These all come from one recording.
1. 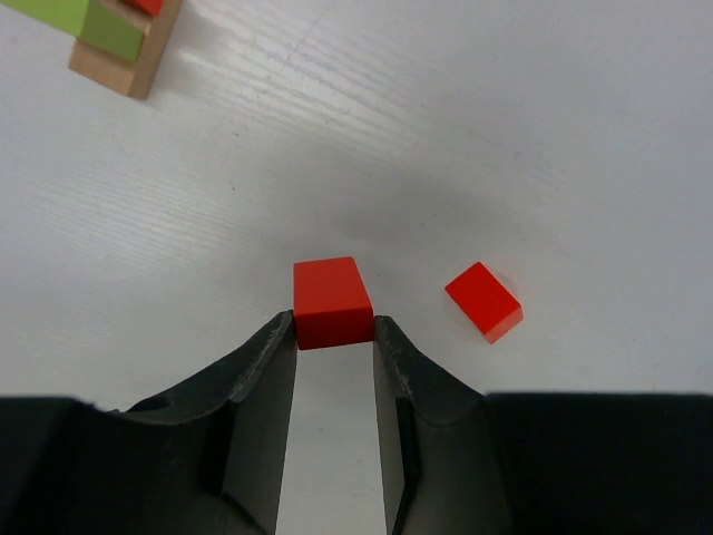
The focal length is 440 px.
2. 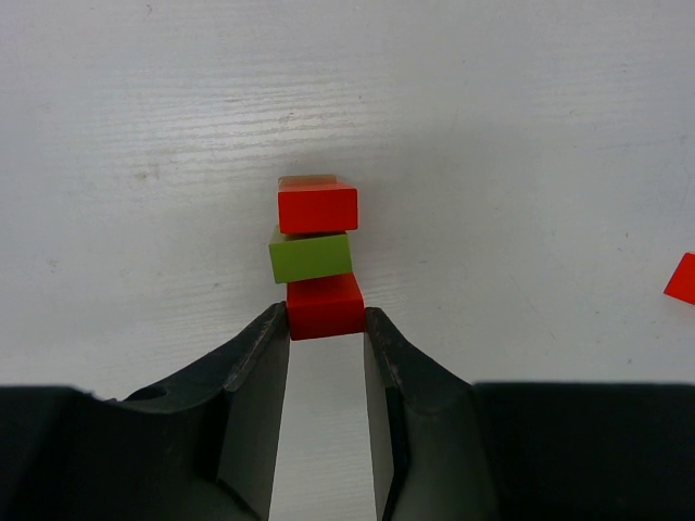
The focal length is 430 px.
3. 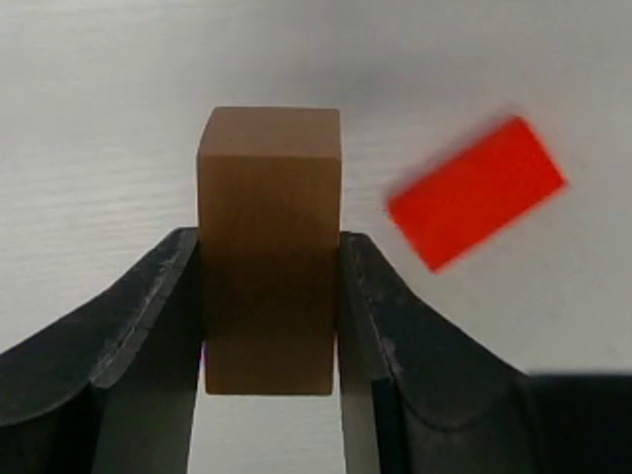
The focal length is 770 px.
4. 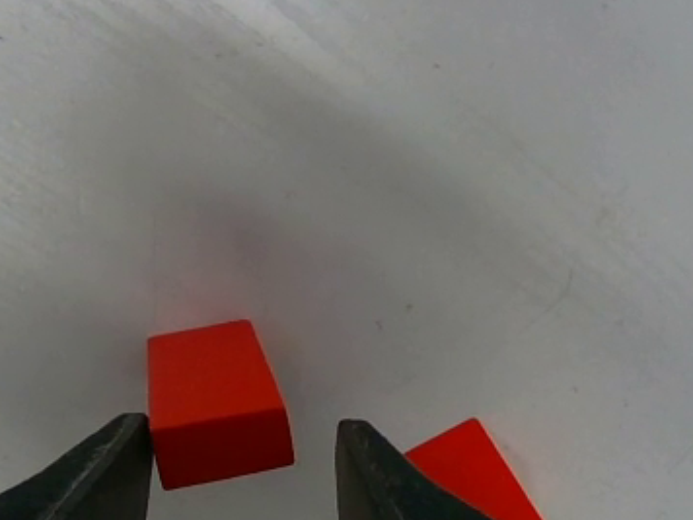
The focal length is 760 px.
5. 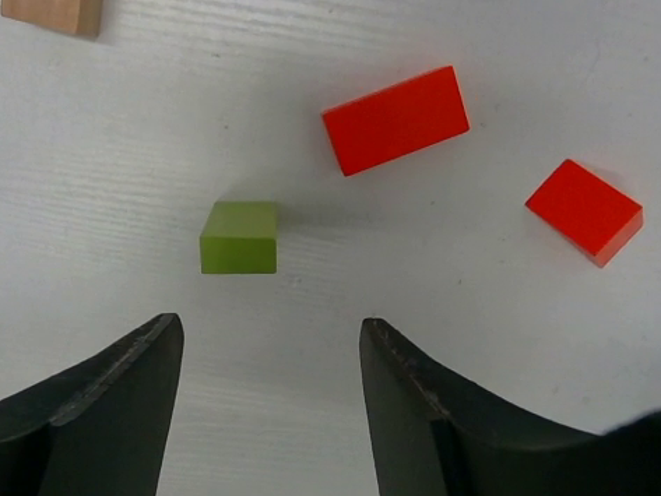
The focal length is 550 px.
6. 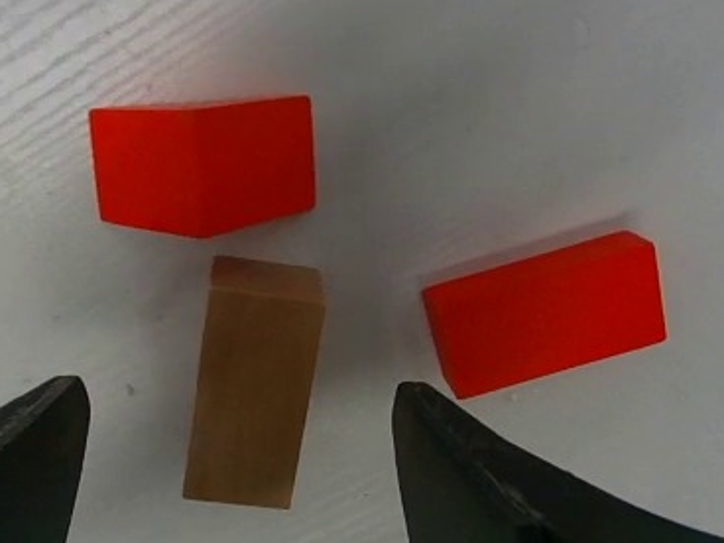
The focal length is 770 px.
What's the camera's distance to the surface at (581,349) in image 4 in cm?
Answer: Somewhere near 20.5 centimeters.
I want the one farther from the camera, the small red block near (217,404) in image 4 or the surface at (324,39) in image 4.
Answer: The surface at (324,39) in image 4 is further.
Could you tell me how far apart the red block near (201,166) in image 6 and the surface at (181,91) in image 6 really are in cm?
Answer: Roughly 2.6 centimeters in a straight line.
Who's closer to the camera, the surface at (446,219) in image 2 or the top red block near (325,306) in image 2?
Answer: That would be the top red block near (325,306) in image 2.
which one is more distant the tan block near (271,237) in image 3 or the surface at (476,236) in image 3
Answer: That's the surface at (476,236) in image 3.
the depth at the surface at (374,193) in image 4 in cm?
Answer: Its depth is about 18.0 centimeters.
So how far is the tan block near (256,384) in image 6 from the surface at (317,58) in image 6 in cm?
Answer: ~7.0 centimeters
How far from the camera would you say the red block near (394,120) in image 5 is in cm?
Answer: 20.3 centimeters.
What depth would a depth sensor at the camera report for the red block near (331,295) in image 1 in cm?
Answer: Around 14.5 centimeters.
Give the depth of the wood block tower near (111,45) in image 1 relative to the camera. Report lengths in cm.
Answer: It's roughly 15.4 centimeters from the lens.
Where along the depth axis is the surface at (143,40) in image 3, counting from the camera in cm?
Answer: Somewhere near 22.5 centimeters.
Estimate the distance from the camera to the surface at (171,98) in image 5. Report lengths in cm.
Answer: Its depth is about 20.5 centimeters.
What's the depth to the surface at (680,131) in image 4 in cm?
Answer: About 19.6 centimeters.
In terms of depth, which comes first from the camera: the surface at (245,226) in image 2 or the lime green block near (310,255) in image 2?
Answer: It's the lime green block near (310,255) in image 2.
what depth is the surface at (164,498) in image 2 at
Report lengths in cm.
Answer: It's roughly 5.1 centimeters from the lens.
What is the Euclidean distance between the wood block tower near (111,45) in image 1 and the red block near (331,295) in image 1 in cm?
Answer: Roughly 12.0 centimeters.
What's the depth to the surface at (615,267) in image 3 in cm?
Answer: 25.5 centimeters.
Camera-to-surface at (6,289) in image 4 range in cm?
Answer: 16.4 centimeters.
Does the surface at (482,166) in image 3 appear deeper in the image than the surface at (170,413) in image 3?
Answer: yep
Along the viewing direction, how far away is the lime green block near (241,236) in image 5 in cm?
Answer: The lime green block near (241,236) in image 5 sits about 17.3 centimeters away.
